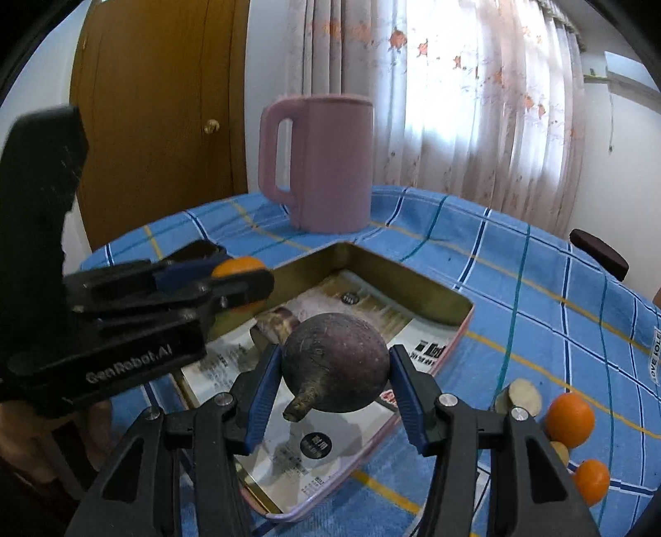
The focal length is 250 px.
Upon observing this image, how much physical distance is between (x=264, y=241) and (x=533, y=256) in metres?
0.395

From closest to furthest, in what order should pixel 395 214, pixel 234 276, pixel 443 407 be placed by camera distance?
1. pixel 443 407
2. pixel 234 276
3. pixel 395 214

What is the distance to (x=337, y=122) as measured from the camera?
0.972 ft

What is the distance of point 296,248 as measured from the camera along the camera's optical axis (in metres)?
0.333

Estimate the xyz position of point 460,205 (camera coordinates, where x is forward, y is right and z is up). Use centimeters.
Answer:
(36.7, 21.0, 13.1)

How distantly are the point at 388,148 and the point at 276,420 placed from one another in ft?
3.407

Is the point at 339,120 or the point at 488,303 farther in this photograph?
the point at 339,120

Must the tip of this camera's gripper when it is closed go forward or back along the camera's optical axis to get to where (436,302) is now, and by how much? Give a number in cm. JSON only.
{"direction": "forward", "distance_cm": 7.5}

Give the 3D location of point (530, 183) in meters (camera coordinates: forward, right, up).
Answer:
(1.212, 1.313, 0.676)

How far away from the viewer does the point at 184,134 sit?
28.13 inches

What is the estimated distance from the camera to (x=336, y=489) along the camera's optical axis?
0.107 meters

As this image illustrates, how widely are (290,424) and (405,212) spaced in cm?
37.6

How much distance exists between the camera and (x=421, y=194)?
0.409 m

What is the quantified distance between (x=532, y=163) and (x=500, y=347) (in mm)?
1723

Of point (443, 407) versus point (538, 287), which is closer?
point (443, 407)

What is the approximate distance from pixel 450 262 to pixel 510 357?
167 mm

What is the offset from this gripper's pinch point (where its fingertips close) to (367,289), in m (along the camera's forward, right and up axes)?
(0.126, 0.033, 0.032)

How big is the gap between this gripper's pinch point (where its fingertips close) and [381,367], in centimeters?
3.4

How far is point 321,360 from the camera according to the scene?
9.5 centimetres

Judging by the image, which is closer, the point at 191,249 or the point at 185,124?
the point at 191,249

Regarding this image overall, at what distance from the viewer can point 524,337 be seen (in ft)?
0.659

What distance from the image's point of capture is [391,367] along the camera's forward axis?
10.6cm

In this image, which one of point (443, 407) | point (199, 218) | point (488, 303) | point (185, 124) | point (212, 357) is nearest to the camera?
point (443, 407)

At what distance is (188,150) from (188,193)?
17.6 centimetres

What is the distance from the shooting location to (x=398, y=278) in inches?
8.93

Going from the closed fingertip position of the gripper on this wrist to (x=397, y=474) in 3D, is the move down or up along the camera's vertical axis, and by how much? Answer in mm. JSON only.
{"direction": "down", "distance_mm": 74}

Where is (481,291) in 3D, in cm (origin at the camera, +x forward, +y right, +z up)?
(26.5, 17.5, -0.9)
